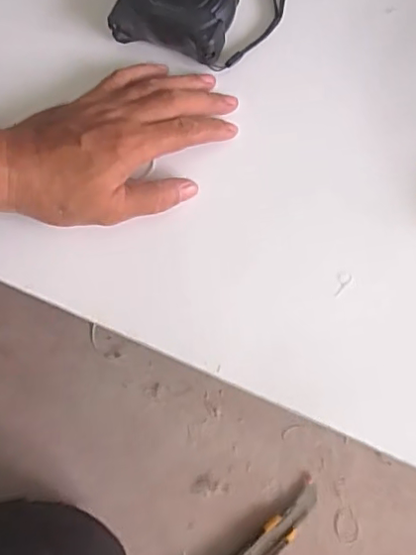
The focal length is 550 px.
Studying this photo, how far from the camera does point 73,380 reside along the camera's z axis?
0.695 meters

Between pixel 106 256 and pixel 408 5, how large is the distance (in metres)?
0.310

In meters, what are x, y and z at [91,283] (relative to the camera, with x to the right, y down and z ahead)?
(-0.077, 0.000, 0.399)

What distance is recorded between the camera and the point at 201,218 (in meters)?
0.402

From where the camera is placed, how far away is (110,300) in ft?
1.304

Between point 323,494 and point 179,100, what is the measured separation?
46.1 cm

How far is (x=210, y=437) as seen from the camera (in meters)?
0.675

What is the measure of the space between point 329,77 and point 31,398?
0.502 m

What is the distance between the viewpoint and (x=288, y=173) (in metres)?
0.400

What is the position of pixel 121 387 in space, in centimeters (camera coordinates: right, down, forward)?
(-9.2, 11.3, 68.8)

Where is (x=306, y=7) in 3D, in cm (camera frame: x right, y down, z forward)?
(8.0, -22.0, 41.1)

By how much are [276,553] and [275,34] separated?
1.697ft

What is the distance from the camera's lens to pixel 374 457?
63.9 centimetres

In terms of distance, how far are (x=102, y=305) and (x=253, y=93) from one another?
18.7cm

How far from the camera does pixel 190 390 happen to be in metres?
0.672

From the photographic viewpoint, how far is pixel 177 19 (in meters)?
0.386

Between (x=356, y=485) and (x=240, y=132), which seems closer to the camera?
(x=240, y=132)

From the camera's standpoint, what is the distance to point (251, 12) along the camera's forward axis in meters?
0.413

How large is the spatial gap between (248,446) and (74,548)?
0.622 feet
